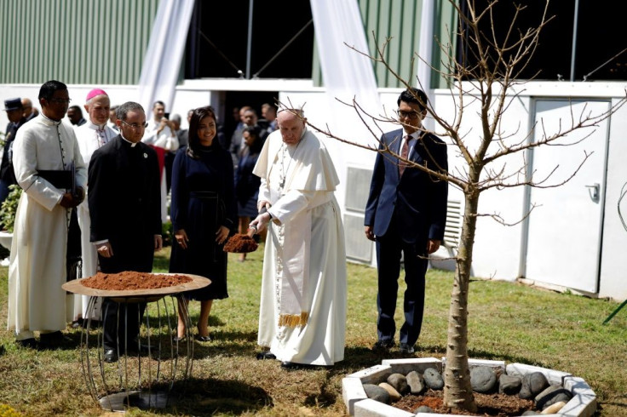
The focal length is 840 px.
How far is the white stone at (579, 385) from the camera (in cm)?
547.7
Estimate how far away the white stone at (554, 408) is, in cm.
510.9
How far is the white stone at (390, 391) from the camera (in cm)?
549.6
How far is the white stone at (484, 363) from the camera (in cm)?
595.3
